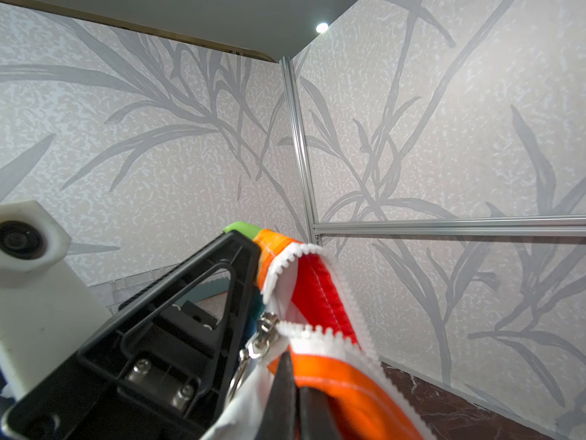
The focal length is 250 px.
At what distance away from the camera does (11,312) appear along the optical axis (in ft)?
0.34

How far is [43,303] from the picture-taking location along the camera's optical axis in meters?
0.12

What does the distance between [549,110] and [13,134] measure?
971mm

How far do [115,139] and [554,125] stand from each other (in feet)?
2.83

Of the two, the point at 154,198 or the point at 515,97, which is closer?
the point at 515,97

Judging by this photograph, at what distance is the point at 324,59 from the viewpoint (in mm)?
751

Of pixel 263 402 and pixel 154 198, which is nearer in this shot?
pixel 263 402

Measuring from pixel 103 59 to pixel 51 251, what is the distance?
64.0cm

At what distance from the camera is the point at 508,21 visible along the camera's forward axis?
44.2cm

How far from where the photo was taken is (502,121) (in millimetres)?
472

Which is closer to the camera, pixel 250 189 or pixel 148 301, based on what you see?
pixel 148 301

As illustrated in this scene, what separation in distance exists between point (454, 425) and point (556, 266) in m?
0.36

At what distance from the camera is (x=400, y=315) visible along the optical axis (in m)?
0.71

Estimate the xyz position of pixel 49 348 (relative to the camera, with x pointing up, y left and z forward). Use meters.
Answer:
(-0.054, 0.109, 0.111)

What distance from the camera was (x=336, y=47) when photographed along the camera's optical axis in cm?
71.2

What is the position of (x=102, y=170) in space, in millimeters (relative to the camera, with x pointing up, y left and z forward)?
(102, 424, 551)

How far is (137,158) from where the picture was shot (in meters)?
0.59

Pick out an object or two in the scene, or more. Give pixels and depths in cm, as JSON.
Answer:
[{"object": "toothed white zipper", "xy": [303, 252], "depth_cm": 10.3}]
